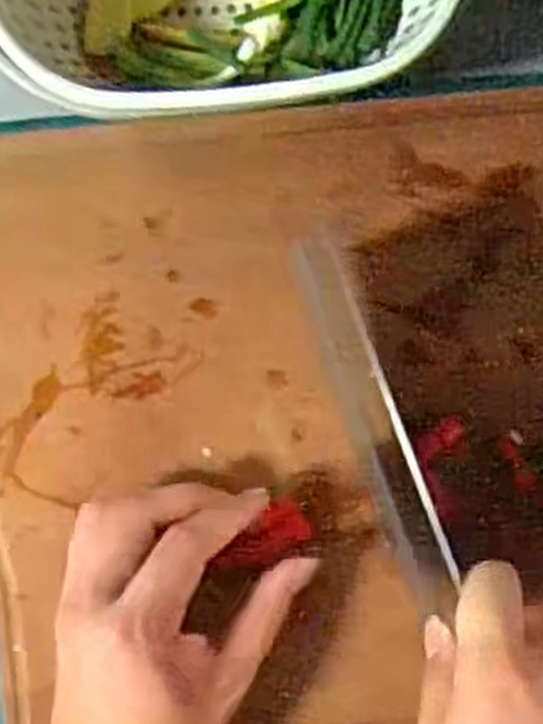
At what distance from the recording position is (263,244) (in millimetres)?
446

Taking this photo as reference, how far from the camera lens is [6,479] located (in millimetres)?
425

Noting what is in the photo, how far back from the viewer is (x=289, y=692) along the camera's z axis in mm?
388

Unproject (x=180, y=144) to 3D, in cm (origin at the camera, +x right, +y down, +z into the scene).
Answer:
(-4.1, -9.8, 45.2)

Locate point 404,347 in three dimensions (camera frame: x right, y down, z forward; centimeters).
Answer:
(6.2, -0.6, 43.2)

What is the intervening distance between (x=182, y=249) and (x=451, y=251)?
0.124 meters

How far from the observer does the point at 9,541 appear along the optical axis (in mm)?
419

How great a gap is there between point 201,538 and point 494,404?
0.154 m

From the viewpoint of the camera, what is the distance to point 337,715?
39.3 cm

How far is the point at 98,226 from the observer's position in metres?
0.446

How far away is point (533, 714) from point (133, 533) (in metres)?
0.173

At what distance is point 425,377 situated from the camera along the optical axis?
429 mm

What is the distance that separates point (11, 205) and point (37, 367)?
2.95 inches

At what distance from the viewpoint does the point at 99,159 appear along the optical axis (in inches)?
17.78

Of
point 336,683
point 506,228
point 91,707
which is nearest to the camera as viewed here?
point 91,707

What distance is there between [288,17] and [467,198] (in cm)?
11.4

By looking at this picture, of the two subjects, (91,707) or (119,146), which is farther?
(119,146)

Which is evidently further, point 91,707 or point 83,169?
point 83,169

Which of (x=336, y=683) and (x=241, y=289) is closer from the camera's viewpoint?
(x=336, y=683)

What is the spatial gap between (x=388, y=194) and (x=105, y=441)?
0.565ft

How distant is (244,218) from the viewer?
447 mm

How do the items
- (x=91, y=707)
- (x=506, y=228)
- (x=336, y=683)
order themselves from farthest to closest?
1. (x=506, y=228)
2. (x=336, y=683)
3. (x=91, y=707)

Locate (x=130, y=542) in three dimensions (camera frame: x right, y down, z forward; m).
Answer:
(-0.056, 0.072, 0.369)
